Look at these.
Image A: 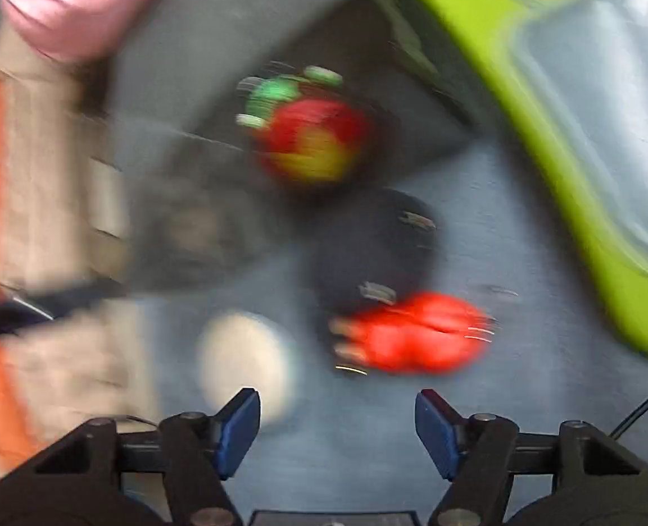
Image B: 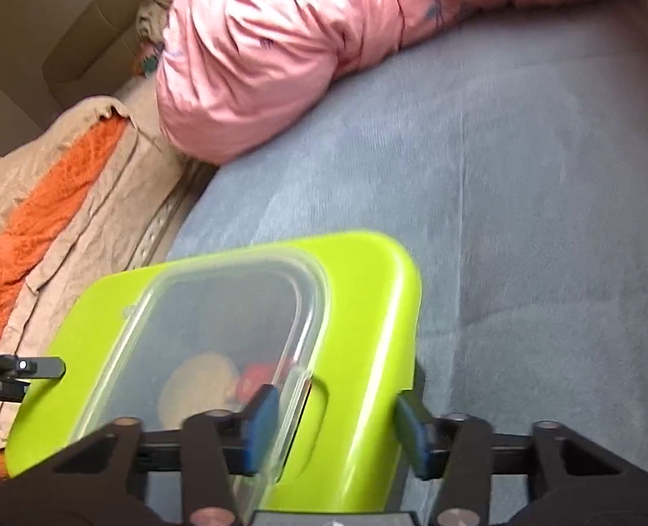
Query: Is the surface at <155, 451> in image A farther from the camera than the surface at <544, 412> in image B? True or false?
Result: false
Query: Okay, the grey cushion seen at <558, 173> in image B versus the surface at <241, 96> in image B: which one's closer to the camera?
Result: grey cushion seen at <558, 173> in image B
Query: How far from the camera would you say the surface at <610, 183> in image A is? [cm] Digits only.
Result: 17.9
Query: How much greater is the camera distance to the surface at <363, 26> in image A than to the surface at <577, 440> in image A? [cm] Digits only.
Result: 24.0
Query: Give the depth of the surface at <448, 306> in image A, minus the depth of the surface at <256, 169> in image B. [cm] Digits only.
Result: -41.8
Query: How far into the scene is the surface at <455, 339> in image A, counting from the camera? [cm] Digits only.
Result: 23.8
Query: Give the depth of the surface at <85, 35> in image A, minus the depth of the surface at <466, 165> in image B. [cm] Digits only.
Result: 8.5
